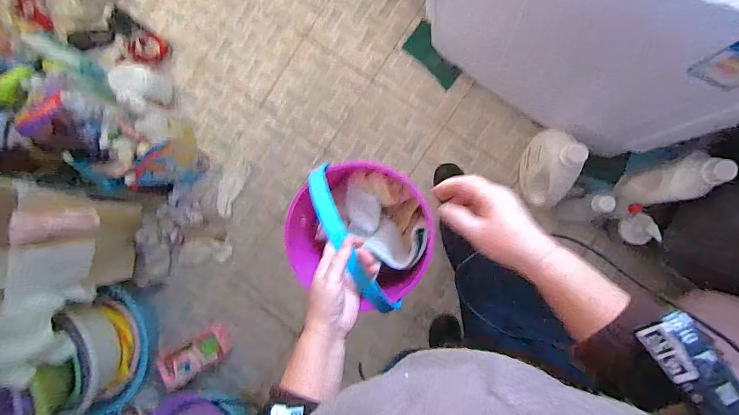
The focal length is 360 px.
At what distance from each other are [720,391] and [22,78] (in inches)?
66.16

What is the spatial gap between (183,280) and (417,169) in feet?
3.018

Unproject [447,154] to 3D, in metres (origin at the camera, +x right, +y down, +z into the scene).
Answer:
(0.255, -0.174, 1.193)

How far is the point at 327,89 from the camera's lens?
1.258 m

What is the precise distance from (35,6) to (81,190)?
30.83 inches

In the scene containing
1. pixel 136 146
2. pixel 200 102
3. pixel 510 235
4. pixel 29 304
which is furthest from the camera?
pixel 200 102

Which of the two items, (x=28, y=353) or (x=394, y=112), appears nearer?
(x=28, y=353)

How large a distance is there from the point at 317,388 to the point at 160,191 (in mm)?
1058

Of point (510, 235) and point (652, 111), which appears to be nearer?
point (510, 235)

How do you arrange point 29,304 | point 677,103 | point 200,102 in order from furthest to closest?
1. point 200,102
2. point 29,304
3. point 677,103

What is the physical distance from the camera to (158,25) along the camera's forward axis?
1.340m

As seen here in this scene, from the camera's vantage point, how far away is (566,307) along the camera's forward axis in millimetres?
329

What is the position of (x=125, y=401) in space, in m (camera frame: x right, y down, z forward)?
(-0.768, 0.610, 1.147)

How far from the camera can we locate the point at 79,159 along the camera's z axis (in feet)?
3.728

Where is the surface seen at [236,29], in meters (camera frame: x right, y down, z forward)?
(-0.488, -0.653, 1.338)

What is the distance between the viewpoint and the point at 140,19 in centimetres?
134.2

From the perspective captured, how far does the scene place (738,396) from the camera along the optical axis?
23.9cm

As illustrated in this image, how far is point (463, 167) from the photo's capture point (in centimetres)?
117.7

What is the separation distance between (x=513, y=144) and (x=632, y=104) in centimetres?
33.3

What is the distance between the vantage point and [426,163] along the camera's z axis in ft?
3.938

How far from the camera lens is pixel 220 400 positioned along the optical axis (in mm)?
1241

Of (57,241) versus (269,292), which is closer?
(57,241)

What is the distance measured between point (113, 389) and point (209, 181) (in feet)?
2.291
